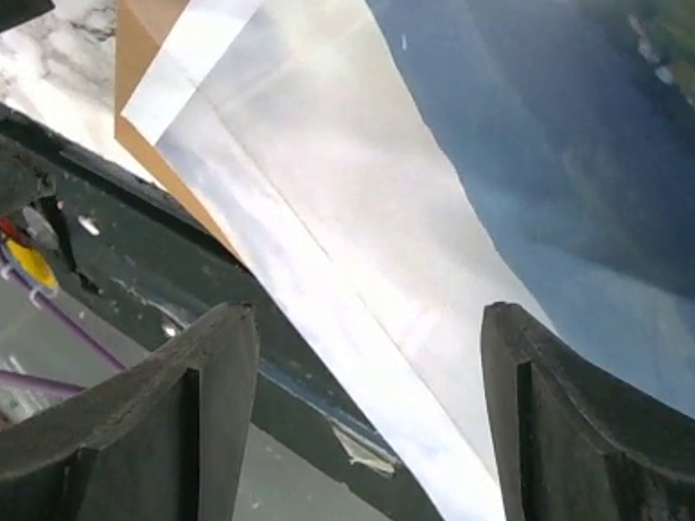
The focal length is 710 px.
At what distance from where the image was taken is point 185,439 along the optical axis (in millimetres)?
100

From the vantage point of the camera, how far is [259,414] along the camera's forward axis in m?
0.37

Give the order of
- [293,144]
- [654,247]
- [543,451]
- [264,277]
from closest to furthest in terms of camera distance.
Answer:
[543,451] → [654,247] → [293,144] → [264,277]

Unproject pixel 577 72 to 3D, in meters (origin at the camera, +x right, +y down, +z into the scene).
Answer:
(0.043, -0.035, 0.127)

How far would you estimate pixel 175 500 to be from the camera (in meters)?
0.10

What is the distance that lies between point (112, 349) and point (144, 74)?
29.2cm

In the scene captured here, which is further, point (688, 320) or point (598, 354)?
point (598, 354)

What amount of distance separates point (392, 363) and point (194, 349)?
12.4 centimetres

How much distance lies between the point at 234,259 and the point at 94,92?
0.282 feet

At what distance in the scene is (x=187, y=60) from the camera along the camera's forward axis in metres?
0.21

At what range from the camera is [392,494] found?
0.32 m

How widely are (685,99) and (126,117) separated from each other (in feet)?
0.67

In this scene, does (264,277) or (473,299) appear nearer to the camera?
(473,299)

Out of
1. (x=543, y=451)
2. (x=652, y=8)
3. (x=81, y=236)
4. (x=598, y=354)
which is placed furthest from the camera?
(x=81, y=236)

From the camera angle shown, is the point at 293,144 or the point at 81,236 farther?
the point at 81,236

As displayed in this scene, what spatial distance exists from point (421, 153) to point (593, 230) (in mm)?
45

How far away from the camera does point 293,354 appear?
0.31 metres

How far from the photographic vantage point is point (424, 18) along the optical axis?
0.471ft

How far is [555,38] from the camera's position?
0.13 metres

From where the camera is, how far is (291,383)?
0.32 metres

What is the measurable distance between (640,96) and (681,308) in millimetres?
48

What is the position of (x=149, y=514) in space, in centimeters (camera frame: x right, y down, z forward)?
(-2.3, 3.0, 8.7)

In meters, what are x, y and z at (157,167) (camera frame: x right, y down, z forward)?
(-0.072, -0.035, 0.271)
